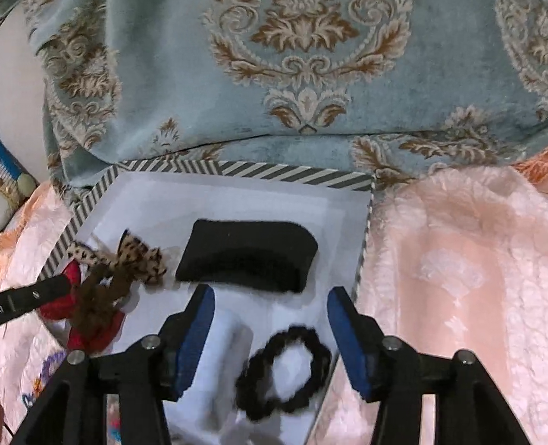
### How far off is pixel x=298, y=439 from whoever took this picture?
12.3 centimeters

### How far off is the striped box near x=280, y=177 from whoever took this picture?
23.3 centimeters

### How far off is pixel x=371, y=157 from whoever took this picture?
22.9 centimeters

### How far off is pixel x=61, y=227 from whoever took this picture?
32.9 centimeters

